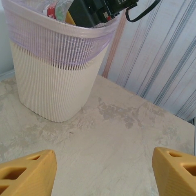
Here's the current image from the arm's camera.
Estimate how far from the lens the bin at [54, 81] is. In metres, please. 0.385m.
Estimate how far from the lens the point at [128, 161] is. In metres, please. 0.455m.
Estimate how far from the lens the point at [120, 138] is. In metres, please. 0.511m.
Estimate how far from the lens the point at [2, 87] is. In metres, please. 0.551m.
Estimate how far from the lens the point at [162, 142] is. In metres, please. 0.542m.
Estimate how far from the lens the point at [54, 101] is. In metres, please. 0.432m.
